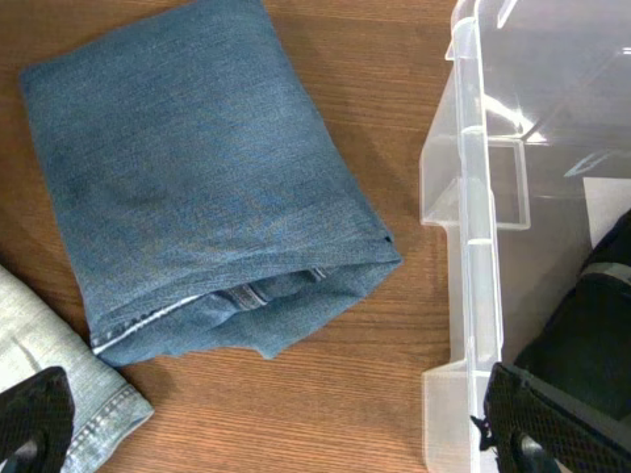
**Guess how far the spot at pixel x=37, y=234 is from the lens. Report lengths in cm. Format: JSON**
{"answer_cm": 31.0}

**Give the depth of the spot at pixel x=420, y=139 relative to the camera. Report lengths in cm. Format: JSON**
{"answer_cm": 34.3}

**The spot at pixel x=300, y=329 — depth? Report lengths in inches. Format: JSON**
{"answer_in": 10.9}

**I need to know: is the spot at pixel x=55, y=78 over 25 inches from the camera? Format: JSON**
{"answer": false}

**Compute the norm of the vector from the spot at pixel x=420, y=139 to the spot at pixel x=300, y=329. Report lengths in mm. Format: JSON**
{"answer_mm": 177}

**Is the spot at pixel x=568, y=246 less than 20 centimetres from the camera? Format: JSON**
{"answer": false}

